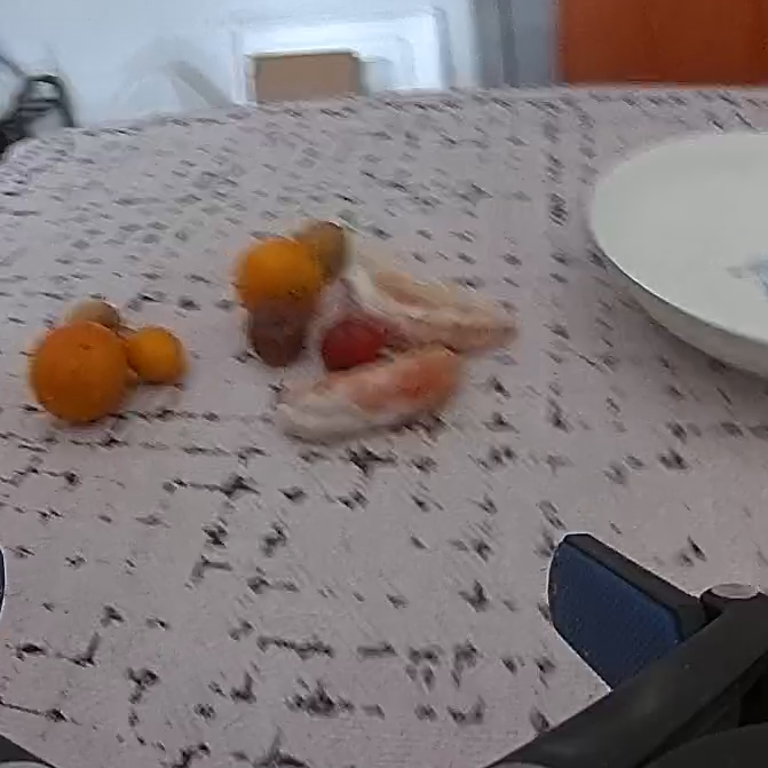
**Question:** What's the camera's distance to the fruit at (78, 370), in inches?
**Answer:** 13.2

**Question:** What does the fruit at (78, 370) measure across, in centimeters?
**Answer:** 4.0

